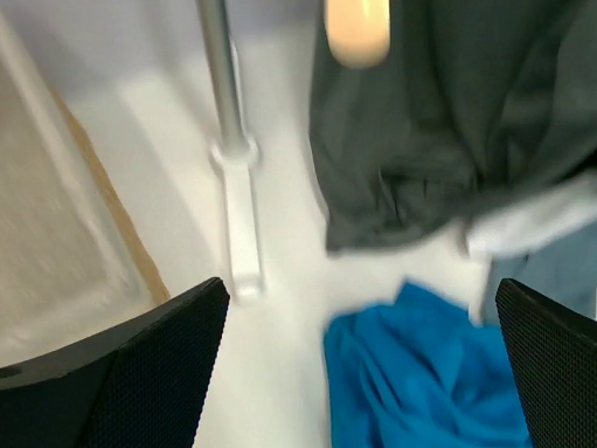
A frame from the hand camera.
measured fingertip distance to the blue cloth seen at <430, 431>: 22.0 centimeters
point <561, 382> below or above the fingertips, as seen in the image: below
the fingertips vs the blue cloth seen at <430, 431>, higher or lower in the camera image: higher
